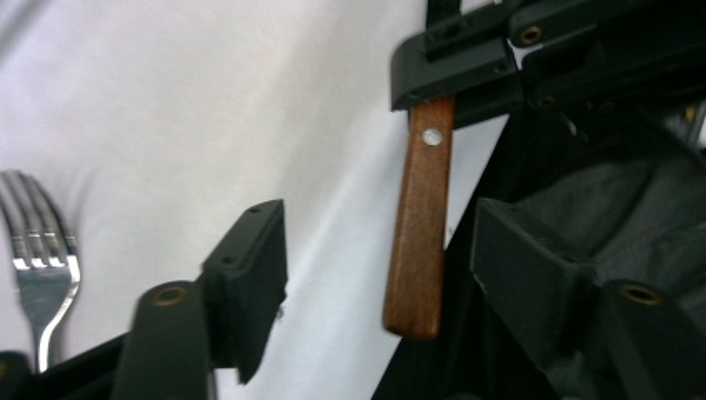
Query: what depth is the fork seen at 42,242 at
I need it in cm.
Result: 15.5cm
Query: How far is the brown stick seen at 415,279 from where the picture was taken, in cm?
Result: 10.3cm
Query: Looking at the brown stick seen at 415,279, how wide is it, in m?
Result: 0.014m
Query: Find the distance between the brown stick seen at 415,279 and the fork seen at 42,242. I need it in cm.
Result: 16.1cm
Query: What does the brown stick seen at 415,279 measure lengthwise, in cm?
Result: 7.6cm
